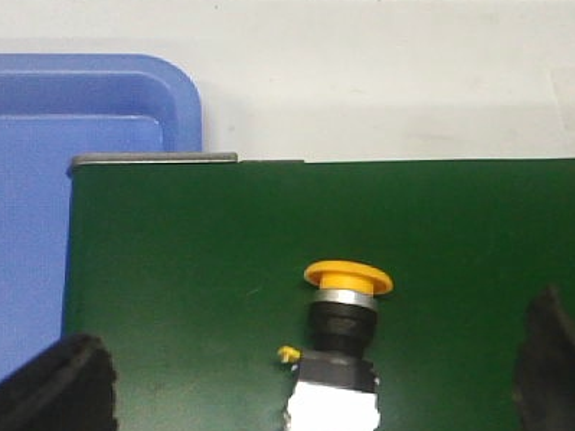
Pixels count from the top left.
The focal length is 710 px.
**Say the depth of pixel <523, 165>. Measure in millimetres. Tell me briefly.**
Pixel <523, 165> appears at a camera distance of 346 mm.

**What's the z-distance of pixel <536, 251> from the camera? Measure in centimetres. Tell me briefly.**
From where the picture was taken, pixel <536, 251> is about 33 cm away.

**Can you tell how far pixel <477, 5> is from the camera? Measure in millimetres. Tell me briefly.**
Pixel <477, 5> has a depth from the camera of 469 mm.

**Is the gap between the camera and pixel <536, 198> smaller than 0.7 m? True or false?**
True

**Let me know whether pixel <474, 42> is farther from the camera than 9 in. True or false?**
True

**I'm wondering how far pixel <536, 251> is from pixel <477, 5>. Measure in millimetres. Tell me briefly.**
The distance from pixel <477, 5> to pixel <536, 251> is 210 mm.

